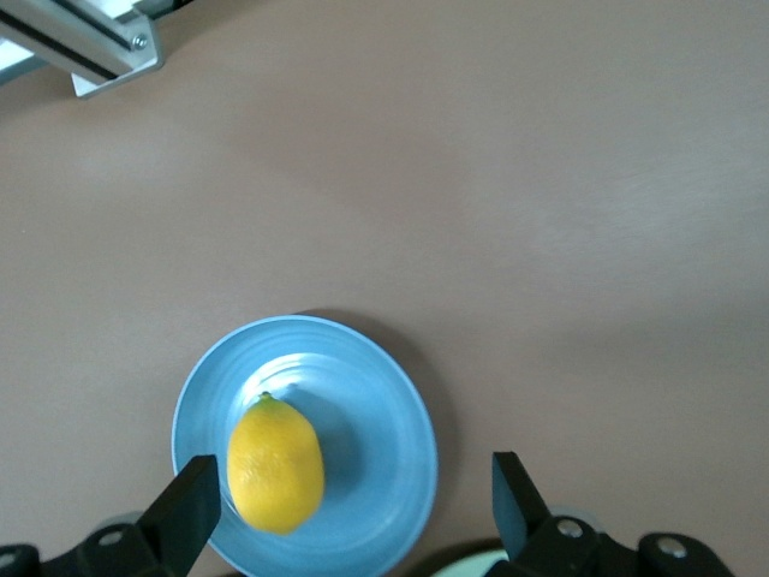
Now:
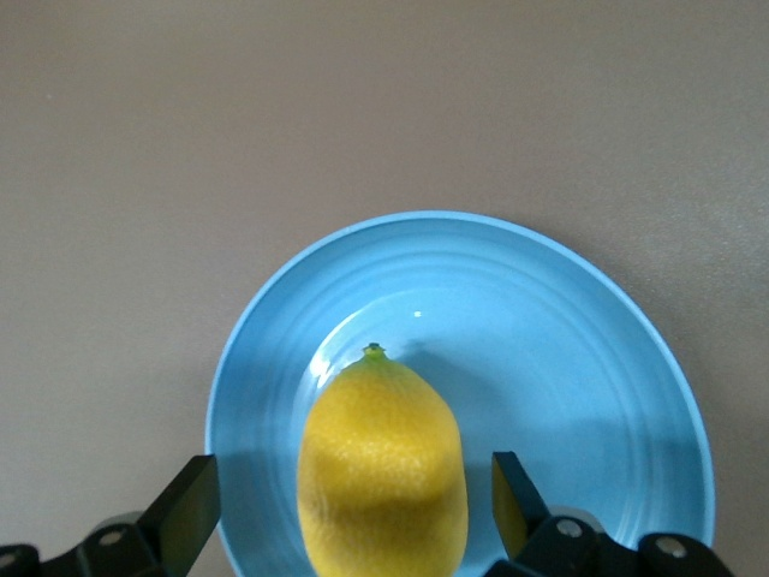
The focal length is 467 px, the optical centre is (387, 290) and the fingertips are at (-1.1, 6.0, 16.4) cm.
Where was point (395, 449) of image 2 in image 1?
[274, 451]
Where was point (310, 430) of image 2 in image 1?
[231, 441]
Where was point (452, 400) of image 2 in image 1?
[312, 415]
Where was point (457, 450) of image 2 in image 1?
[312, 444]
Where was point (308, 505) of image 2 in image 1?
[234, 476]
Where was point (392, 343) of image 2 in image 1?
[280, 385]
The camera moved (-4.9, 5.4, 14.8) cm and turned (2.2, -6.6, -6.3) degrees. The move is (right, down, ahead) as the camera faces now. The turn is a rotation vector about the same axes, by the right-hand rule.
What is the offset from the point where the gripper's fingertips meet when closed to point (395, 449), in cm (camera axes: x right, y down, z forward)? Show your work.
Same point in image 1: (274, 451)
Lens distortion: small
Corrected for the turn = (274, 451) rotated by (-2.2, 6.6, 6.3) degrees = (311, 457)
Parallax in x = 311 − 395 = -84 px
Pixels from centre = 311 − 387 = -76 px
Depth = (focal length × move right − pixels from centre × move ahead) ÷ parallax = (467 × (-4.9) − (-76) × 14.8) ÷ (-84) = (-2288.3 − (-1124.8)) ÷ (-84) = -1163.5 ÷ (-84) = 13.9 cm
Right of the camera = (x − centre x) × depth ÷ focal length = (395 − 387) × 13.9 ÷ 467 = 0.2 cm
Down from the camera = (y − centre y) × depth ÷ focal length = (449 − 290) × 13.9 ÷ 467 = 4.7 cm
From the fingertips = (right, down, depth) − fingertips = (0.2, 4.7, 13.9) − (-1.1, 6.0, 16.4) = (1.3, -1.3, -2.5) cm
Would the fingertips close on that exact spot? maybe
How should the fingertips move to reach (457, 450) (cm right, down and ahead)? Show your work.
Same point in image 1: (312, 444)
Lens distortion: small
Corrected for the turn = (312, 444) rotated by (-2.2, 6.6, 6.3) degrees = (348, 456)
Parallax in x = 348 − 457 = -109 px
Pixels from centre = 348 − 387 = -39 px
Depth = (focal length × move right − pixels from centre × move ahead) ÷ parallax = (467 × (-4.9) − (-39) × 14.8) ÷ (-109) = (-2288.3 − (-577.2)) ÷ (-109) = -1711.1 ÷ (-109) = 15.7 cm
Right of the camera = (x − centre x) × depth ÷ focal length = (457 − 387) × 15.7 ÷ 467 = 2.4 cm
Down from the camera = (y − centre y) × depth ÷ focal length = (450 − 290) × 15.7 ÷ 467 = 5.4 cm
From the fingertips = (right, down, depth) − fingertips = (2.4, 5.4, 15.7) − (-1.1, 6.0, 16.4) = (3.5, -0.6, -0.7) cm
Would the fingertips close on that exact spot? maybe
